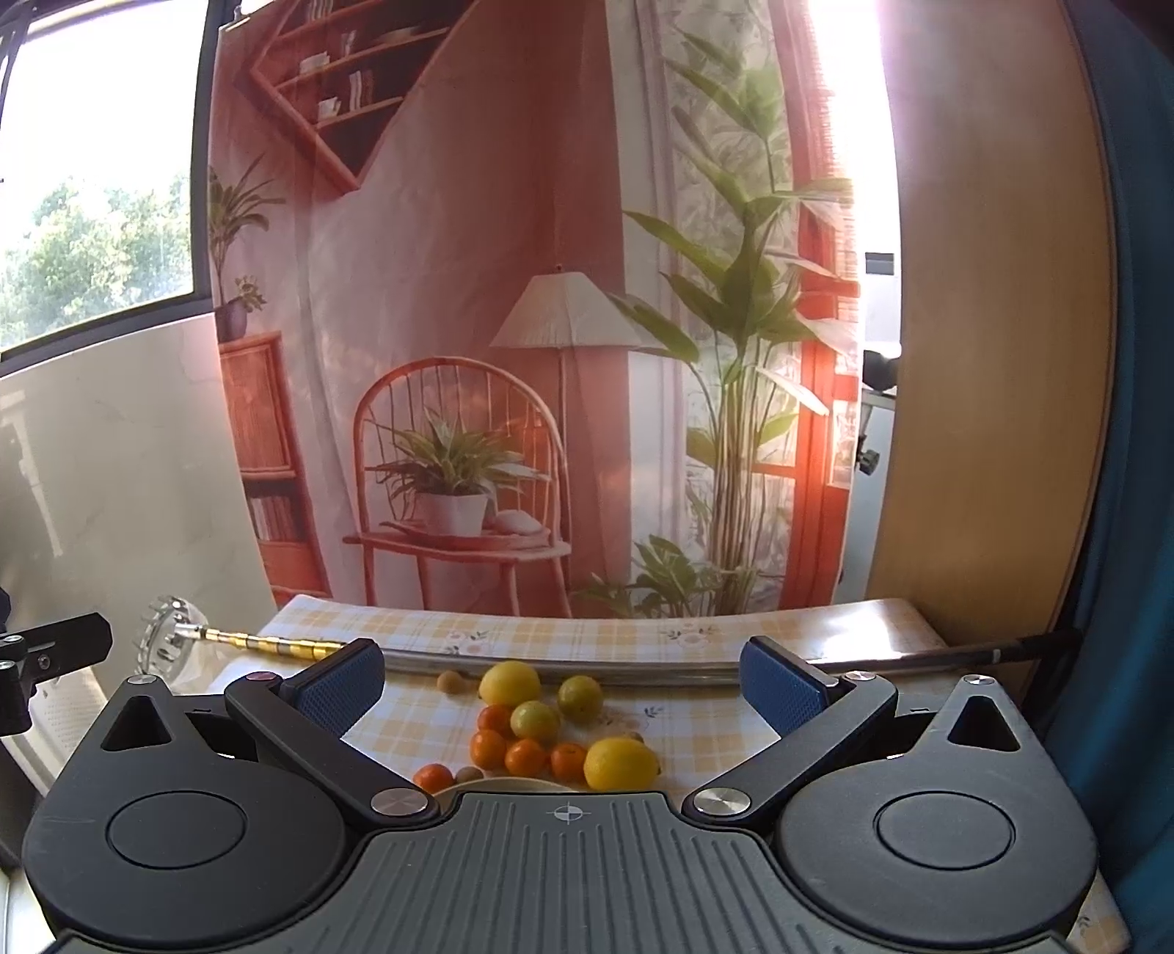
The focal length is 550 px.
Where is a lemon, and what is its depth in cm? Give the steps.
Location: (511, 684)
Edge pixels: (480, 683), (539, 683)
Span in pixels = 539 - 480 = 59 px
Actual span: about 6.0 cm
Distance = focal length * actual span / span in pixels = 550 * 6.0 / 59 = 55.9 cm
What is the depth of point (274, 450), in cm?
102.3
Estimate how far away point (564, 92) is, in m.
0.68
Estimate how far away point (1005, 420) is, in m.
0.51
